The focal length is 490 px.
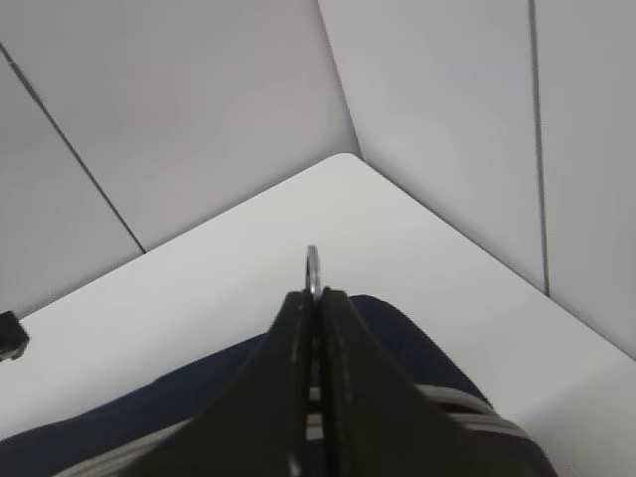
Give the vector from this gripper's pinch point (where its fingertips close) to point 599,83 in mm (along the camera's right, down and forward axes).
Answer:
(160, -103, 159)

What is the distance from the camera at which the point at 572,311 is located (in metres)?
0.407

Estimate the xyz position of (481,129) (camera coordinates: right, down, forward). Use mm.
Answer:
(138, -78, 419)

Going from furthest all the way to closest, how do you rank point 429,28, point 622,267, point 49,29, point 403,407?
1. point 49,29
2. point 429,28
3. point 622,267
4. point 403,407

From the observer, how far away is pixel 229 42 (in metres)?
0.655

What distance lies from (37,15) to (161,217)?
296 mm

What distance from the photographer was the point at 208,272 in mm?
638

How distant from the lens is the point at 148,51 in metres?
0.621

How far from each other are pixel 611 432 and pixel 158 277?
0.545 metres

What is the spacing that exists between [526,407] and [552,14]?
10.39 inches

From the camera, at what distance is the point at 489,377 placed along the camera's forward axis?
1.255 feet

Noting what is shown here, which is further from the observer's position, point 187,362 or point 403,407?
point 187,362

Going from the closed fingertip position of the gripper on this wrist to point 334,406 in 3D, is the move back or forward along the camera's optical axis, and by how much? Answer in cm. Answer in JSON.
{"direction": "back", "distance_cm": 4.9}

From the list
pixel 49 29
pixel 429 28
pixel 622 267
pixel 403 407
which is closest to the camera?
pixel 403 407

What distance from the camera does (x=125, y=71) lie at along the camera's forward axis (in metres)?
0.620

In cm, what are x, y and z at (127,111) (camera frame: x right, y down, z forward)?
(-25.2, -14.2, 64.2)

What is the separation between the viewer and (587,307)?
38.6 centimetres

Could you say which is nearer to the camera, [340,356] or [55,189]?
[340,356]

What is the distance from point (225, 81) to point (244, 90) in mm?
31

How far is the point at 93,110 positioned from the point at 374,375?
643 mm

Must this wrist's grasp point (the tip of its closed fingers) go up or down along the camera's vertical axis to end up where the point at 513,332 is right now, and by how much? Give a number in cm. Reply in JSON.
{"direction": "down", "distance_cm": 6.7}

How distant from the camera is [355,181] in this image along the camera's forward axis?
695 millimetres

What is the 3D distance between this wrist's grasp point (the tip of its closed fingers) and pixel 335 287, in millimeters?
411

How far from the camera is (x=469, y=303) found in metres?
0.447

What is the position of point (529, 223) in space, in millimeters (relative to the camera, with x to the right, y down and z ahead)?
(175, 2, 412)

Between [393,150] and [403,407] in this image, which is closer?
[403,407]

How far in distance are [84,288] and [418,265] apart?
49.6 cm
